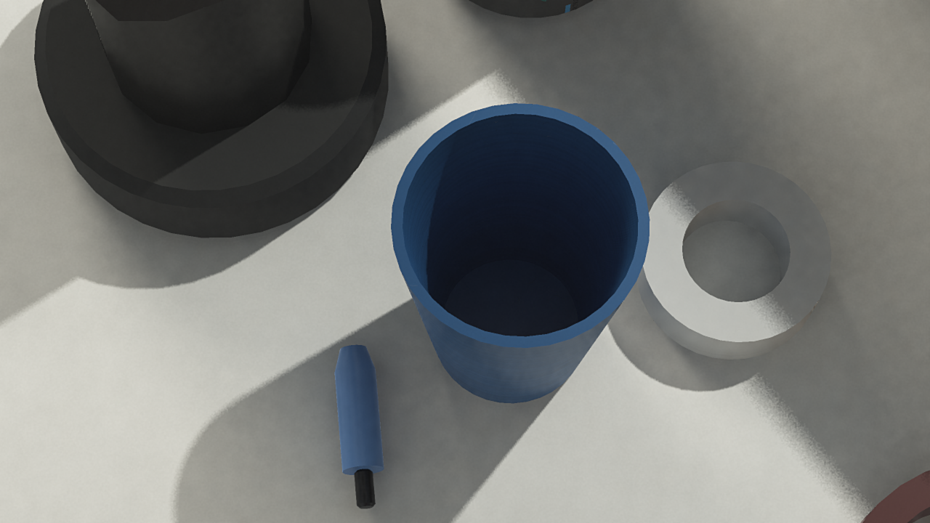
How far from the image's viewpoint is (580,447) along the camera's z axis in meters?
0.62

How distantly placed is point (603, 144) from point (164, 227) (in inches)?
6.08

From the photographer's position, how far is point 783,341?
62.8 centimetres

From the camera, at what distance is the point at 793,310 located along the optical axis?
0.62 meters

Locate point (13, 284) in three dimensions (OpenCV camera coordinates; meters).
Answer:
(-0.137, 0.007, 0.636)

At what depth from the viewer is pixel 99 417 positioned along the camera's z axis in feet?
2.05

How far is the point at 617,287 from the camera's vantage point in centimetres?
55.3

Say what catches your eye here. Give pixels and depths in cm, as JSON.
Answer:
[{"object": "plug", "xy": [359, 420], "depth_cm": 61.2}]

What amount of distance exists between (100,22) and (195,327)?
10.9 cm

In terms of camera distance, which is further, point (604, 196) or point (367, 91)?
point (367, 91)

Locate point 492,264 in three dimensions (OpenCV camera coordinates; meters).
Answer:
(0.008, 0.001, 0.635)

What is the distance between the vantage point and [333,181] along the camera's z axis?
2.078 feet

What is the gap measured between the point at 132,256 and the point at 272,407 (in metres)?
0.06

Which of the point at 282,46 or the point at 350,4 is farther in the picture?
the point at 350,4

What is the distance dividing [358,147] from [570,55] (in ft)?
0.26

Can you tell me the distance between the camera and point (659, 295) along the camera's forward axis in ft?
2.02

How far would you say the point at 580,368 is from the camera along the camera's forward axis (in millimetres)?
630

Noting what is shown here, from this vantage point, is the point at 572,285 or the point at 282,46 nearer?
the point at 282,46
